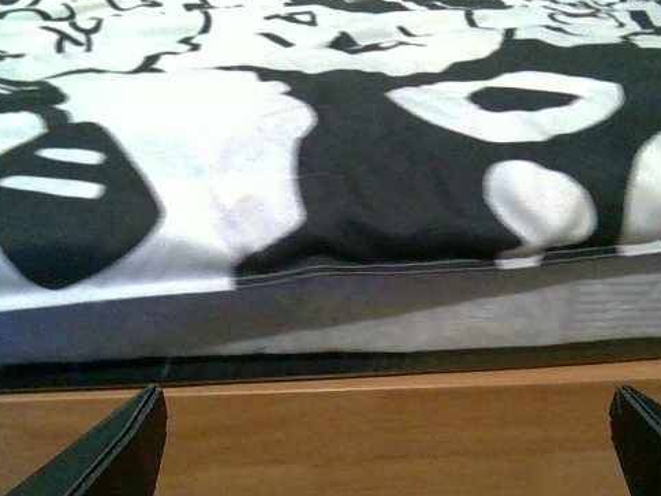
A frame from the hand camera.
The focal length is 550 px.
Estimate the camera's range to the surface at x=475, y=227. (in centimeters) 22.3 cm.
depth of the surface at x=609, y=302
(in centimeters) 24.2 cm.
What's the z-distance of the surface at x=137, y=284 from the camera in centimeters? 21.5 cm.
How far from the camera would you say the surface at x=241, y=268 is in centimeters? 21.9 cm.
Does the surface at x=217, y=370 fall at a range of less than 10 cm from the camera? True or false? False.
